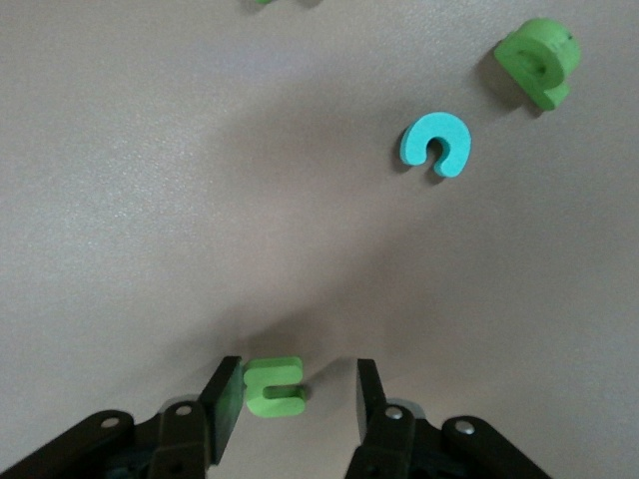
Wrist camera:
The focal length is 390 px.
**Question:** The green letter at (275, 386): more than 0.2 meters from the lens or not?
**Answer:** No.

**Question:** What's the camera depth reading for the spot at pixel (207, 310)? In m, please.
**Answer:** 0.157

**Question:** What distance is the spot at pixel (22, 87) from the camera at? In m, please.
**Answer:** 0.135

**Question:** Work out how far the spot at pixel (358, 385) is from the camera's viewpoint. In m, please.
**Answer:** 0.149

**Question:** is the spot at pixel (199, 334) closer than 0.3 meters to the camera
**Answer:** Yes.

